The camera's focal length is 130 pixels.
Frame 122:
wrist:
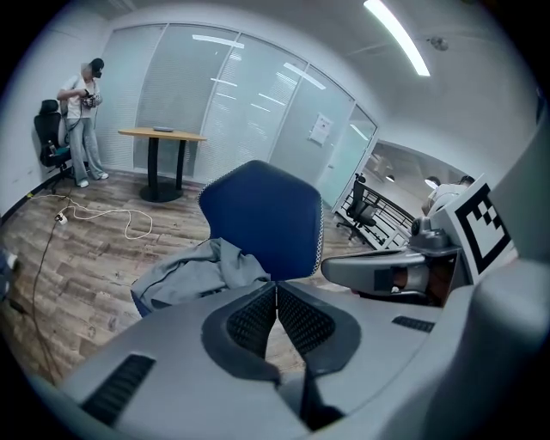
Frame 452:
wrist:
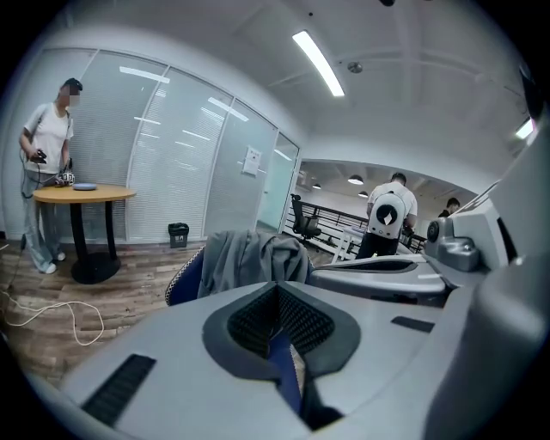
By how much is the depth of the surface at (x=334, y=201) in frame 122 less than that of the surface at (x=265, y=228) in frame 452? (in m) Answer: 0.47 m
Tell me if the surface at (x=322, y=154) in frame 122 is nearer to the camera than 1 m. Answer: no
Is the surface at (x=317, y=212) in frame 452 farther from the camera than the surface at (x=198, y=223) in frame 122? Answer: yes
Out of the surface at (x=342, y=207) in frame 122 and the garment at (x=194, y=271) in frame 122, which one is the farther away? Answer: the surface at (x=342, y=207) in frame 122
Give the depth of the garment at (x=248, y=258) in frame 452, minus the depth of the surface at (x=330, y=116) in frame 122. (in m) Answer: -1.45 m
